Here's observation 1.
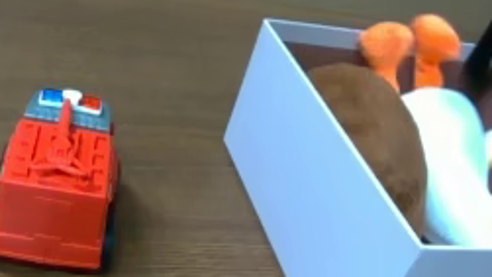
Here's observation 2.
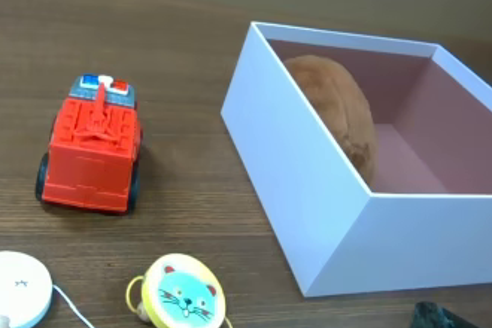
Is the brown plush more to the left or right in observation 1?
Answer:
right
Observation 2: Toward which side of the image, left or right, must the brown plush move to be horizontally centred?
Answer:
left
